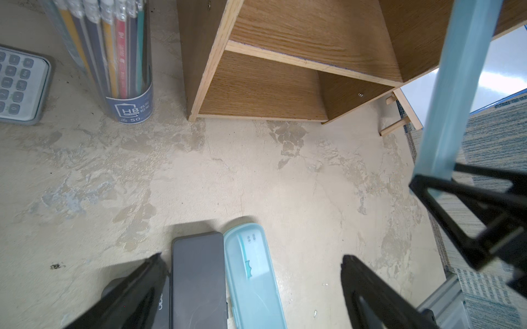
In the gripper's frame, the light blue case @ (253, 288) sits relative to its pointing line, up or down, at 20cm down.
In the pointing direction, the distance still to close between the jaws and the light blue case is 10cm.
